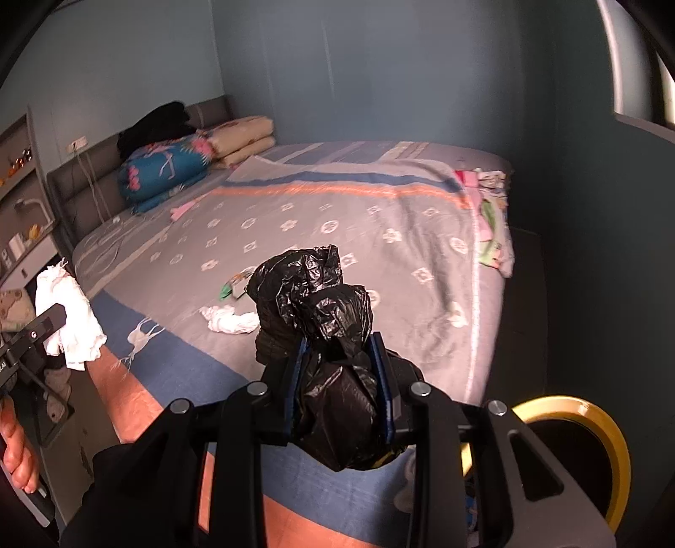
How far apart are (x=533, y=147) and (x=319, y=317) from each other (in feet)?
5.356

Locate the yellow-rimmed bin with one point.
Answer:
(590, 422)

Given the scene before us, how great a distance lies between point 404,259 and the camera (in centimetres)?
51.3

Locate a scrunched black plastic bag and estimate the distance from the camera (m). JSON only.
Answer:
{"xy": [320, 304], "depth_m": 0.119}

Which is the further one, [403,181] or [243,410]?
[403,181]

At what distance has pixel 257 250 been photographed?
2.116ft

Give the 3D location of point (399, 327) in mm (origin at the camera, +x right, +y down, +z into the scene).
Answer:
(93, 84, 394)

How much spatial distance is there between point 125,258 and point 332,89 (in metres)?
1.635

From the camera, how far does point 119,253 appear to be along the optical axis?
85.3 cm

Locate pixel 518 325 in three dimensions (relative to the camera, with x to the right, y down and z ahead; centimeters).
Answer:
(72.4, 21.0, 86.1)

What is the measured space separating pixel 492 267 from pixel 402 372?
0.491 metres

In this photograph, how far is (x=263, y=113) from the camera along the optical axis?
189.1 cm

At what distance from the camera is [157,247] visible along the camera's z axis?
795 millimetres

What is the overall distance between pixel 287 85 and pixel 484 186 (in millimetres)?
1731

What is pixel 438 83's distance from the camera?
1133 millimetres

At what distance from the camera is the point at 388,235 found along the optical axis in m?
0.575

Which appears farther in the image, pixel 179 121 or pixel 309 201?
pixel 179 121

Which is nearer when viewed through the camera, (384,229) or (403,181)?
(384,229)

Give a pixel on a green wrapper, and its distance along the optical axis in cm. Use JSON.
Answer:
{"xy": [225, 290], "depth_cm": 50.7}

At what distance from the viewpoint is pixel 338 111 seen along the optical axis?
1.586 meters
